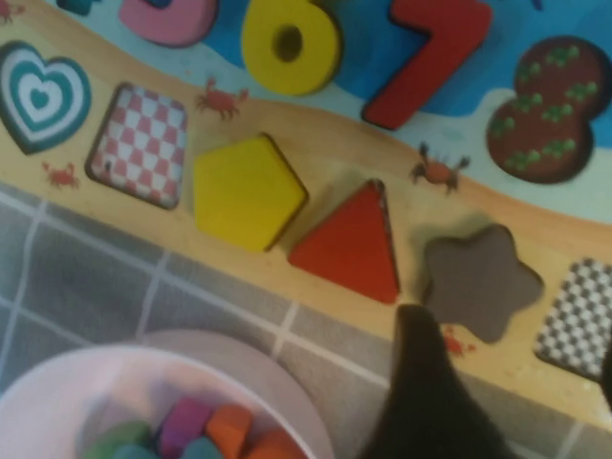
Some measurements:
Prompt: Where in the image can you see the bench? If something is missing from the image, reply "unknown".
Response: unknown

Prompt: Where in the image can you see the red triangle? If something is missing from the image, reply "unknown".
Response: (351, 243)

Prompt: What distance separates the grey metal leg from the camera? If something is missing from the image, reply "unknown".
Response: unknown

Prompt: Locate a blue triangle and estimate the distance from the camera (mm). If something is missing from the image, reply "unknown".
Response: unknown

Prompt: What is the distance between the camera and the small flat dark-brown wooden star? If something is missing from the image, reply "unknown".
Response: 175 millimeters.

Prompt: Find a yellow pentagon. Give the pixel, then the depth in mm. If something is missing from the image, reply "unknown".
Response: (247, 191), 186 millimeters

